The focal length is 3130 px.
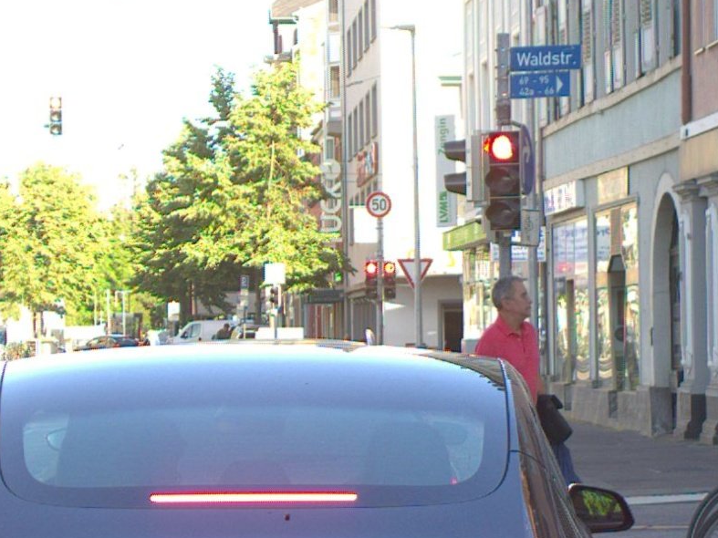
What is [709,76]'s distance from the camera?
4068cm

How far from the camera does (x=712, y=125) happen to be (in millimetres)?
39750

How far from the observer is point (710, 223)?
39490 millimetres

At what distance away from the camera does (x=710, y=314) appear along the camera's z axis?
39.6 metres

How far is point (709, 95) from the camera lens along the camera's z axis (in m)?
40.2

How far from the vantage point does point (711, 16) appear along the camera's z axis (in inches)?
1591

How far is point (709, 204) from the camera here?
40643mm

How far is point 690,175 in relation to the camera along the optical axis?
1659 inches
